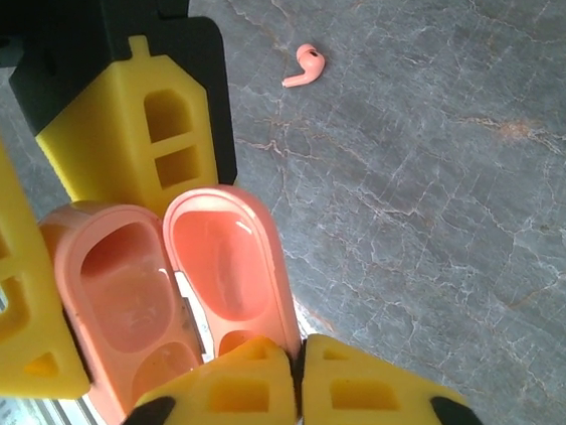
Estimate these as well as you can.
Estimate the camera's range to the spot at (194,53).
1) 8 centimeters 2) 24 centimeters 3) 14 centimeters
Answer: 1)
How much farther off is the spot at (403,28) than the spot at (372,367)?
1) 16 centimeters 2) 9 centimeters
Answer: 1)
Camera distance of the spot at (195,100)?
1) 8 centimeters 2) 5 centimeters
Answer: 1)
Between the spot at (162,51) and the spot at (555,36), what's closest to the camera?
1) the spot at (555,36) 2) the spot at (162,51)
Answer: 2)
